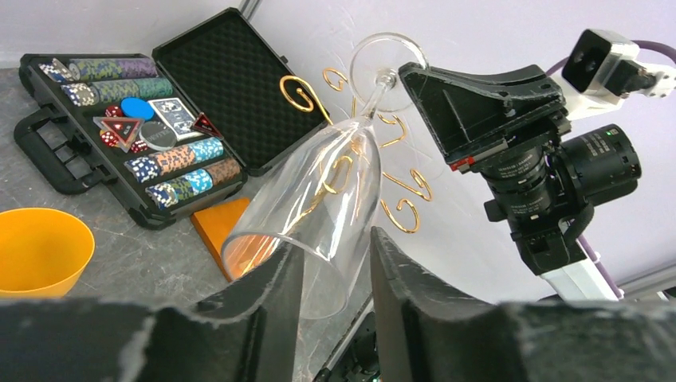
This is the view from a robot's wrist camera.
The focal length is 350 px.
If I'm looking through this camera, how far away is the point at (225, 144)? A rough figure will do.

About 26 inches.

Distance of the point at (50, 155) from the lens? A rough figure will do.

About 19 inches.

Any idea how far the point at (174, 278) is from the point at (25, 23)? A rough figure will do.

About 18 inches.

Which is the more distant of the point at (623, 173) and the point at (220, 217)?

The point at (220, 217).

